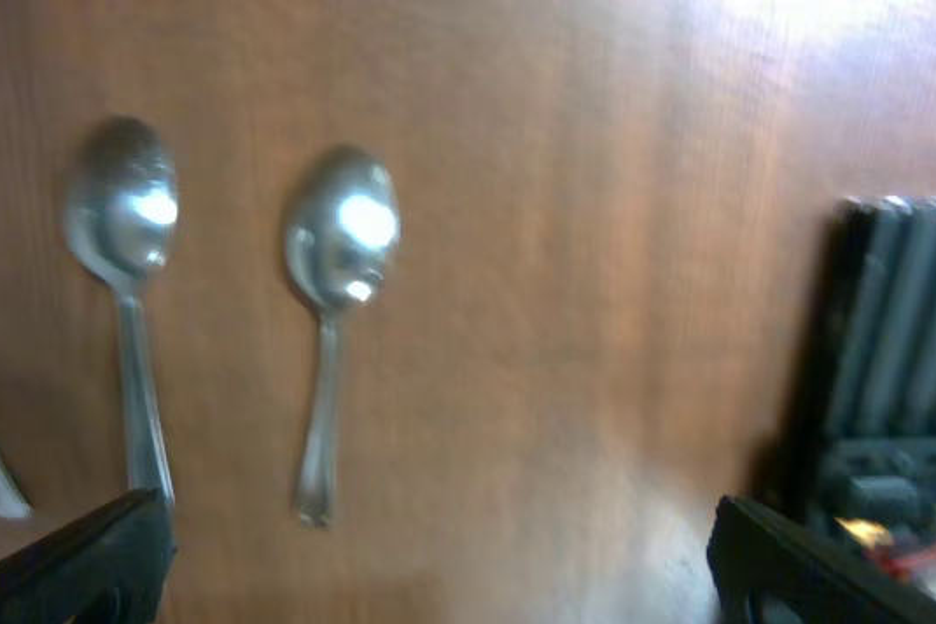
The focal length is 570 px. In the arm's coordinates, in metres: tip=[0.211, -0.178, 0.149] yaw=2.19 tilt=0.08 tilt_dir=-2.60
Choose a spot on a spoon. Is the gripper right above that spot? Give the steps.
Spoon: pixel (342, 229)
Spot straight below the gripper: (435, 265)
Offset right in the image: about -0.040 m
Offset up in the image: about 0.016 m
Image right, in the arm's axes = (cos(yaw), sin(yaw)) = (cos(2.19), sin(2.19)) = (-0.580, 0.814)
Image up, in the arm's axes = (-sin(yaw), cos(yaw)) = (-0.814, -0.580)
Move = offset right * image right + offset up * image up = -0.040 * (-0.580, 0.814) + 0.016 * (-0.814, -0.580) = (0.010, -0.042) m
Target = tip + move = (0.211, -0.178) + (0.010, -0.042) = (0.221, -0.220) m
Distance to move = sqrt(0.010^2 + (-0.042)^2) = 0.043 m
Lined up (within 0.02 m)? 0.043 >= 0.02, so no
